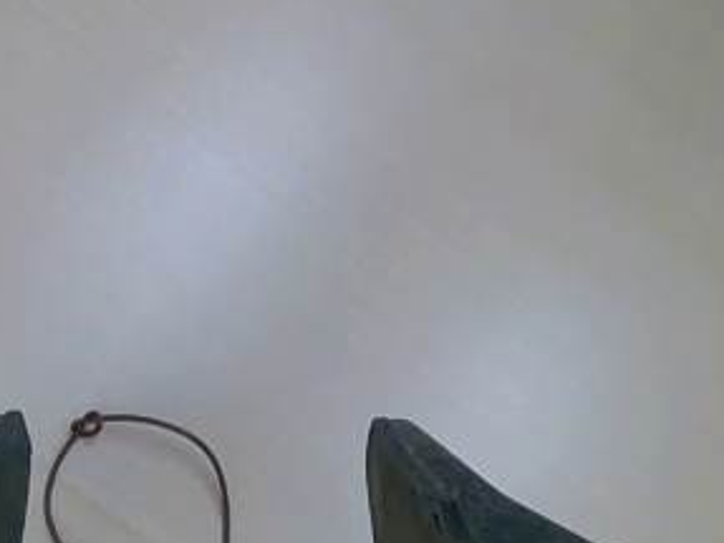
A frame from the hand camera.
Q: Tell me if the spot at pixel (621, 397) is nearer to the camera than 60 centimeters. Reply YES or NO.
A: YES
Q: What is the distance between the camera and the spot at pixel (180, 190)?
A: Estimated at 31.4 centimeters.
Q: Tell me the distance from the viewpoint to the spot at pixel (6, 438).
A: 13.1 centimeters or so.
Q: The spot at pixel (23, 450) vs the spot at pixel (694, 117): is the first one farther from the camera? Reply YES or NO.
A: NO
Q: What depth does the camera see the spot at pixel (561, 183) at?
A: Roughly 35.9 centimeters from the viewpoint.
